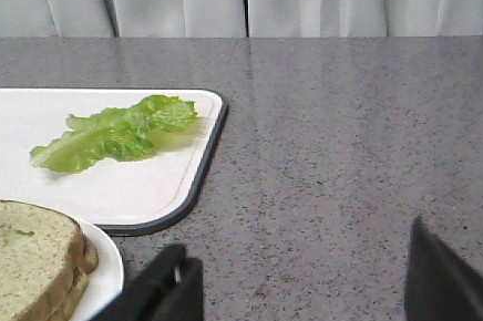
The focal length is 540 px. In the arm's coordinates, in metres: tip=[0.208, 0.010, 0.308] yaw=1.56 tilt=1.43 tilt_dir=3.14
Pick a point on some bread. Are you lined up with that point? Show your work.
Bread: at (17, 259)
Where the gripper would land if it went straight down: below the picture
Offset right in the picture: about -0.186 m
Offset up in the picture: about 0.179 m
Picture right, in the arm's axes = (cos(yaw), sin(yaw)) = (cos(1.56), sin(1.56)) = (0.011, 1.000)
Picture up, in the arm's axes = (-sin(yaw), cos(yaw)) = (-1.000, 0.011)
Move = offset right * picture right + offset up * picture up = -0.186 * (0.011, 1.000) + 0.179 * (-1.000, 0.011) = (-0.181, -0.184) m
Goal = tip + move = (0.208, 0.010) + (-0.181, -0.184) = (0.027, -0.174) m
Length of the move = sqrt((-0.181)^2 + (-0.184)^2) = 0.258 m
Lined up (within 0.02 m)? 0.258 >= 0.02, so no
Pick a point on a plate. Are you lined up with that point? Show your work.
Plate: at (105, 286)
Where the gripper would land if it went straight down: below the picture
Offset right in the picture: about -0.138 m
Offset up in the picture: about 0.183 m
Picture right, in the arm's axes = (cos(yaw), sin(yaw)) = (cos(1.56), sin(1.56)) = (0.011, 1.000)
Picture up, in the arm's axes = (-sin(yaw), cos(yaw)) = (-1.000, 0.011)
Move = offset right * picture right + offset up * picture up = -0.138 * (0.011, 1.000) + 0.183 * (-1.000, 0.011) = (-0.185, -0.136) m
Goal = tip + move = (0.208, 0.010) + (-0.185, -0.136) = (0.023, -0.126) m
Length of the move = sqrt((-0.185)^2 + (-0.136)^2) = 0.230 m
Lined up (within 0.02 m)? 0.230 >= 0.02, so no
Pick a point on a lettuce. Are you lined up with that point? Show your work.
Lettuce: at (120, 134)
Where the gripper would land if it went straight down: below the picture
Offset right in the picture: about -0.176 m
Offset up in the picture: about 0.366 m
Picture right, in the arm's axes = (cos(yaw), sin(yaw)) = (cos(1.56), sin(1.56)) = (0.011, 1.000)
Picture up, in the arm's axes = (-sin(yaw), cos(yaw)) = (-1.000, 0.011)
Move = offset right * picture right + offset up * picture up = -0.176 * (0.011, 1.000) + 0.366 * (-1.000, 0.011) = (-0.368, -0.172) m
Goal = tip + move = (0.208, 0.010) + (-0.368, -0.172) = (-0.160, -0.162) m
Length of the move = sqrt((-0.368)^2 + (-0.172)^2) = 0.406 m
Lined up (within 0.02 m)? 0.406 >= 0.02, so no
